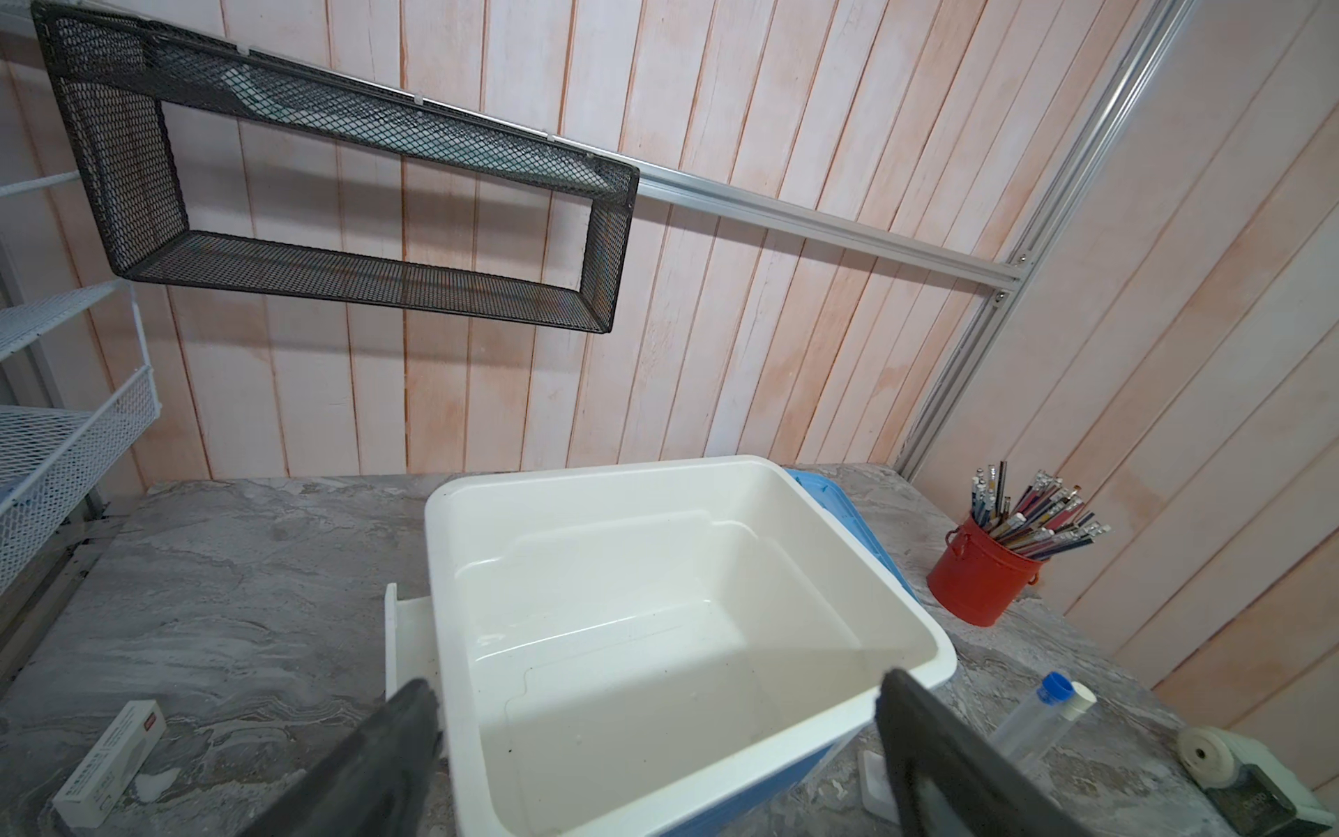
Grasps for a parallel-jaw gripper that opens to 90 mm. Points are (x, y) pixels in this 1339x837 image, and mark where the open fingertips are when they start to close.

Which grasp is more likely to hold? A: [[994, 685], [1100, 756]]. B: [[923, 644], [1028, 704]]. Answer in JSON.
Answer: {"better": "A", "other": "finger_hits_object"}

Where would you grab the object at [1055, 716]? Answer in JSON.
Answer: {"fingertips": [[989, 679], [1102, 744]]}

